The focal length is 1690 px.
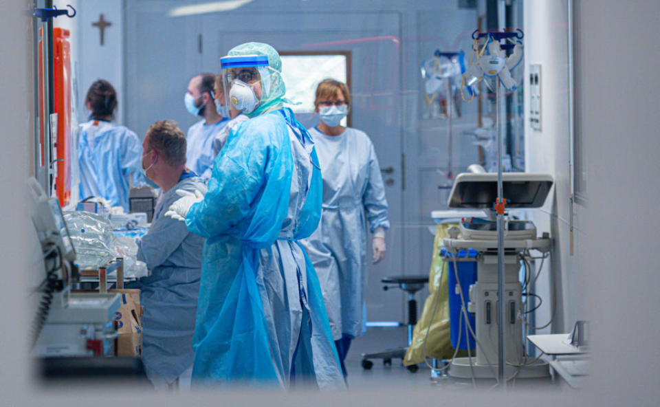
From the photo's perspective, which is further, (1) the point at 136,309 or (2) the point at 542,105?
(2) the point at 542,105

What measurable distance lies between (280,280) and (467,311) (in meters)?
2.76

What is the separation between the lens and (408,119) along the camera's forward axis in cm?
1136

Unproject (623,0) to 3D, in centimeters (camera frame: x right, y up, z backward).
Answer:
(64, 44, -368)

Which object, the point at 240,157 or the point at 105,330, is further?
the point at 240,157

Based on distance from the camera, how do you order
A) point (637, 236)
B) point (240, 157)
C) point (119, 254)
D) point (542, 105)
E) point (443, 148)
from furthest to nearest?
point (443, 148) → point (542, 105) → point (119, 254) → point (240, 157) → point (637, 236)

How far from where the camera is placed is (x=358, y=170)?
339 inches

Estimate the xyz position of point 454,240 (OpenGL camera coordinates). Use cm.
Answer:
(54, -16, -732)

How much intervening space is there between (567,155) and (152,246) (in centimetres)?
177

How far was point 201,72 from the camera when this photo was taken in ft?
37.6

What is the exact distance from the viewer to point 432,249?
37.5 feet

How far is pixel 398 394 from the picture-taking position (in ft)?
12.1

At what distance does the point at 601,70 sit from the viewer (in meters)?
3.73

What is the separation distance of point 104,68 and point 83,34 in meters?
0.26

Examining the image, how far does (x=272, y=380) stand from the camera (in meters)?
5.29

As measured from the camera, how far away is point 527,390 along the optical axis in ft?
12.6

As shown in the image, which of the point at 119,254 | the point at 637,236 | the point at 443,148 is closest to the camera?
the point at 637,236

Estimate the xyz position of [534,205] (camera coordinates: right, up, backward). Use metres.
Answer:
(0.90, -0.01, -7.45)

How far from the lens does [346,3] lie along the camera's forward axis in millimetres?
11281

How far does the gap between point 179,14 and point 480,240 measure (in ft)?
15.5

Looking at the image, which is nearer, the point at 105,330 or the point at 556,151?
the point at 105,330

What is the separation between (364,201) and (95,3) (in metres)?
3.24

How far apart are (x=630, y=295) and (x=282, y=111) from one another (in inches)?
89.2
